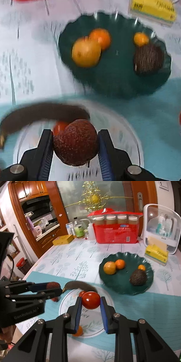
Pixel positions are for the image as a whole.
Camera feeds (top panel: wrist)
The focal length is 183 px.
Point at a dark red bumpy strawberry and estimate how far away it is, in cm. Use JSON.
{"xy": [75, 142], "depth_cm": 10.6}
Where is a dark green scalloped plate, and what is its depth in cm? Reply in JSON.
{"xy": [115, 83], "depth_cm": 32.8}
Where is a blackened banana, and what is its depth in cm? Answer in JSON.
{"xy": [41, 115], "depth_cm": 26.9}
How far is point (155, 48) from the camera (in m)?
0.315
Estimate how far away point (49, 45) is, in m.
0.382
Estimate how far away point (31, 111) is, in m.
0.268
